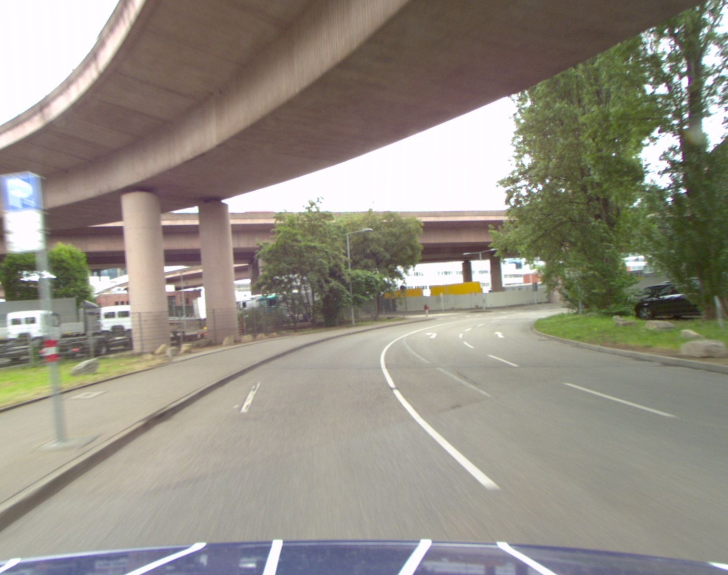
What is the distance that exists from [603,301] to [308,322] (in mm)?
24243

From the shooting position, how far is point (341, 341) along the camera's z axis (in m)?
24.1

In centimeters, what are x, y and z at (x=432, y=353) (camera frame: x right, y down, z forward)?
(238, 253, 1730)

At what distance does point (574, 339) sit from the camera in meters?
20.0

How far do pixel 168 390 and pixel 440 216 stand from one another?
197ft

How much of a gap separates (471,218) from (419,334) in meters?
42.7

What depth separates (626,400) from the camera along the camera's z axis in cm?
854

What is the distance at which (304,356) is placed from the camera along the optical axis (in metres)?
17.2

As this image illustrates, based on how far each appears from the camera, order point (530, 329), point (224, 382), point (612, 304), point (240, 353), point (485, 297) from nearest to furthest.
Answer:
point (224, 382)
point (240, 353)
point (612, 304)
point (530, 329)
point (485, 297)

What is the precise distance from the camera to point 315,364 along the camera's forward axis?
1402 cm

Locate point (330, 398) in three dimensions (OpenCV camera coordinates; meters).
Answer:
(-0.73, 2.18, 8.53)

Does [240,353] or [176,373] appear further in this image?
[240,353]

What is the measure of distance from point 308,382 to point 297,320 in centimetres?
3130

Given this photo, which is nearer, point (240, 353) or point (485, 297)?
point (240, 353)

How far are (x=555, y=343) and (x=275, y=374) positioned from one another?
1402 centimetres

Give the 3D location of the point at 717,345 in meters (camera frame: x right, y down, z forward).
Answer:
(8.73, 1.55, 13.15)

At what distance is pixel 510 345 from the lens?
2022 centimetres

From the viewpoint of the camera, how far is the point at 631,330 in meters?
20.6

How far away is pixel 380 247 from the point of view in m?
46.0

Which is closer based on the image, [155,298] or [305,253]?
[155,298]

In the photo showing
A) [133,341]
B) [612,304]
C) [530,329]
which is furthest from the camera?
[530,329]

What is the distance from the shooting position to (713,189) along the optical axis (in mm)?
17052

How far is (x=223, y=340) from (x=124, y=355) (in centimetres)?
648
